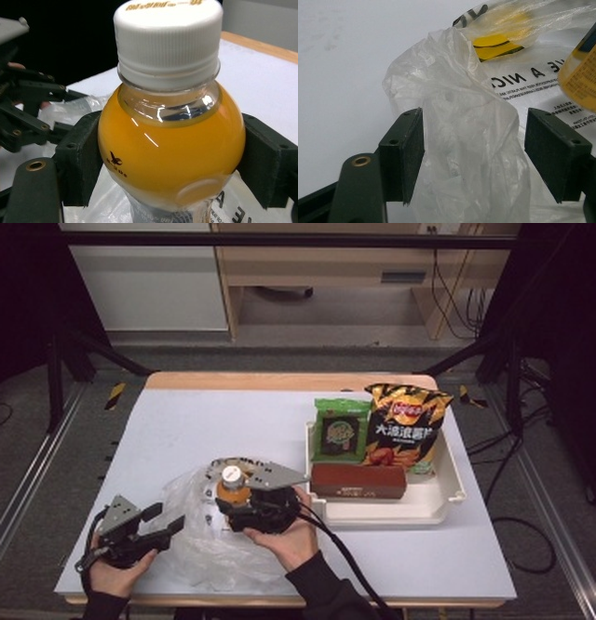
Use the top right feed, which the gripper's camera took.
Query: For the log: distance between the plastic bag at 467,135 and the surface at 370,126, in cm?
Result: They're about 7.8 cm apart.
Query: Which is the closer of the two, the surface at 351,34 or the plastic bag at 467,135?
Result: The plastic bag at 467,135 is in front.
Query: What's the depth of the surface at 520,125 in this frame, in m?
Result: Maybe 0.176 m.
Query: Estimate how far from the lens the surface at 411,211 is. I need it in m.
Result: Somewhere near 0.118 m.
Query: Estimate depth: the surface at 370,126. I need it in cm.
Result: Approximately 16.5 cm.
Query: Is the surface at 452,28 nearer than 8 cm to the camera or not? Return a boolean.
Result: False
